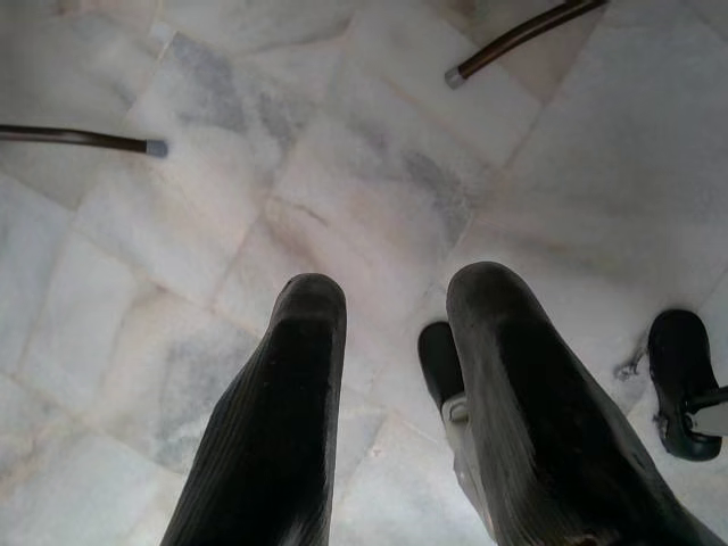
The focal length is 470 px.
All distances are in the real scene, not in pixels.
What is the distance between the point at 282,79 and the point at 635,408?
2.290 feet

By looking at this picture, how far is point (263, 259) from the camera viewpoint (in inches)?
27.59

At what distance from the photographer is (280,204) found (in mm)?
699

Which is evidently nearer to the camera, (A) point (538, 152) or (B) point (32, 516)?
(A) point (538, 152)

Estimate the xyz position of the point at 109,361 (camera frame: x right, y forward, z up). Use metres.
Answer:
(-0.406, 0.729, -0.140)

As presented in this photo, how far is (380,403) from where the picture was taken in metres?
0.676

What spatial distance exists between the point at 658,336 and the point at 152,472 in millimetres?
769

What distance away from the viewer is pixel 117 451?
726 mm

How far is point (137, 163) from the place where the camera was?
2.406 feet

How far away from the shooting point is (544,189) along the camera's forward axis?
65.6 cm

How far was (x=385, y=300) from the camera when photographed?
678 mm

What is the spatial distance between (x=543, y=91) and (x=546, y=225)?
19.1cm

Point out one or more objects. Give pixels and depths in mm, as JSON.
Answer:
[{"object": "pale veined floor tiles", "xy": [226, 204], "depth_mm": 710}]

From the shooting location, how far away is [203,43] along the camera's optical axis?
2.369 ft

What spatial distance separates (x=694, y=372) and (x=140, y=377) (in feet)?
2.575

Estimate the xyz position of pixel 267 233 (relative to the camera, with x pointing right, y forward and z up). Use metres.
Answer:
(-0.149, 0.701, 0.059)
